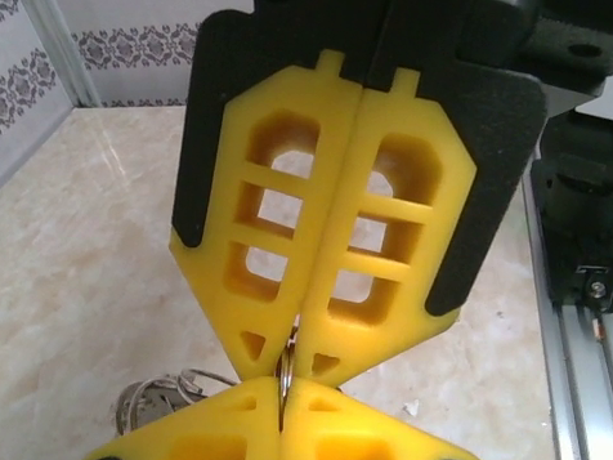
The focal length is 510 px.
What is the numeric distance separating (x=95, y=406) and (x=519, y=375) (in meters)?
0.36

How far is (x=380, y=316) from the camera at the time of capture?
92 mm

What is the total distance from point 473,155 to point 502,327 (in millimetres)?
408

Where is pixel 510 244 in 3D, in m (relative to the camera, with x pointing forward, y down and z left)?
(0.514, 0.014, -0.202)

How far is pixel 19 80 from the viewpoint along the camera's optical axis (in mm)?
791

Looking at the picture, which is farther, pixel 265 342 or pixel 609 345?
pixel 609 345

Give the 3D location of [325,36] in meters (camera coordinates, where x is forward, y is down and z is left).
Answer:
(0.076, -0.029, -0.003)

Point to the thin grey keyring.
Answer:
(285, 380)

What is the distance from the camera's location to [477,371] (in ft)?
1.39

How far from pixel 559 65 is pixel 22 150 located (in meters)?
0.88

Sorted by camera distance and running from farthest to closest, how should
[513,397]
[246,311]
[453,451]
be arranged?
[513,397]
[246,311]
[453,451]

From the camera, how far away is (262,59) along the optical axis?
3.04 inches

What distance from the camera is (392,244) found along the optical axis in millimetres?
93

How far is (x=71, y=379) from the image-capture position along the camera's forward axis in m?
0.46

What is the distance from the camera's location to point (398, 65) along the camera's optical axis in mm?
75

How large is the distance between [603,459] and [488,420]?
75 mm

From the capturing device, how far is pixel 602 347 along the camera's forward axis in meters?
0.43
